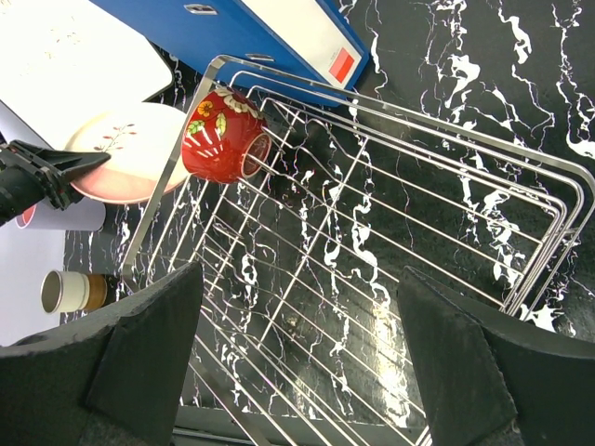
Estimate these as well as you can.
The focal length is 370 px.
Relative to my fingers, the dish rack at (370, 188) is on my right.
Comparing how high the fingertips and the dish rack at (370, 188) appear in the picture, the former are lower.
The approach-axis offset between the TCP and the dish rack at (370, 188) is 218 mm.
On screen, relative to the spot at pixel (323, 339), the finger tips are higher.
